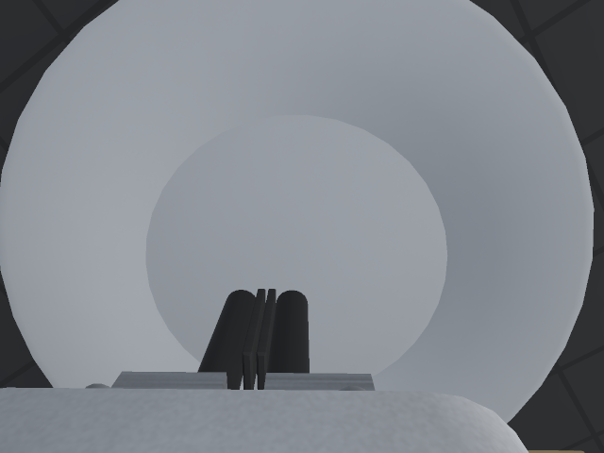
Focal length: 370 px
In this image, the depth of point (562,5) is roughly 0.123 m.
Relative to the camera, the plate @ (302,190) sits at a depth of 0.137 m.
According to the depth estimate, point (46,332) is 0.139 m from the camera.
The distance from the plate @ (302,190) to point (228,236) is 0.034 m.
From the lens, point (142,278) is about 0.146 m away.
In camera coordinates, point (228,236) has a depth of 0.142 m.
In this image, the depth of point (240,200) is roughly 0.138 m.
